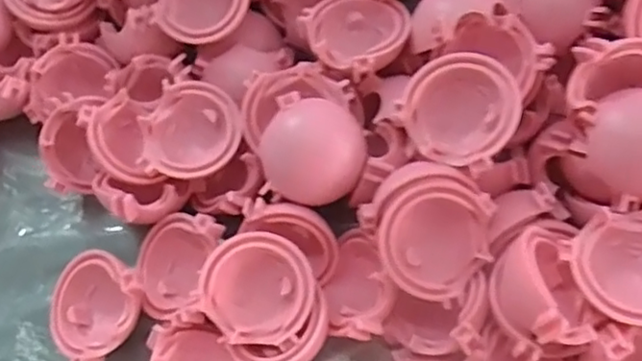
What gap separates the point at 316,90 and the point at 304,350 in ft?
0.240

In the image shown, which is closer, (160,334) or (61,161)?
(160,334)

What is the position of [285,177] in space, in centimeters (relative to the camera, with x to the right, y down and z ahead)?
(-1.0, -0.1, 17.5)

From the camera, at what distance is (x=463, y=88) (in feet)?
0.569

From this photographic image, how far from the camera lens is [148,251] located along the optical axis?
19.0cm

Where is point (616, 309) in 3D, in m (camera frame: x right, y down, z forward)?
(0.070, 0.031, 0.151)

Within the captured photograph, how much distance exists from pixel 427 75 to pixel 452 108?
0.47 inches

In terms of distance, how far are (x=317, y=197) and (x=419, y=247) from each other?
31 millimetres

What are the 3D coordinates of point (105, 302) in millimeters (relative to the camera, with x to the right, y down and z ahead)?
(-65, 37, 193)

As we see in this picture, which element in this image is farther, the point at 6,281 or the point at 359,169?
the point at 6,281

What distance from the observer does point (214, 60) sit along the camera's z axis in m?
0.196

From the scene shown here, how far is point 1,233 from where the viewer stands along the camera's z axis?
0.664 ft

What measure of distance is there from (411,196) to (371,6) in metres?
0.064

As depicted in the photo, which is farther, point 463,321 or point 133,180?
point 133,180

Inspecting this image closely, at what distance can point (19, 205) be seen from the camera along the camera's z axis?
206 millimetres

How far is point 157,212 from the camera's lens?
187 mm

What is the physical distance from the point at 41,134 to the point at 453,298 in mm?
129

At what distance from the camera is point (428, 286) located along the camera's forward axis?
6.48 inches

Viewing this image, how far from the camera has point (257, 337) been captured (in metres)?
0.171

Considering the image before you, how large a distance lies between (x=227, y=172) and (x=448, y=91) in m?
0.074

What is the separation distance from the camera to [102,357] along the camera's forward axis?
0.177 metres
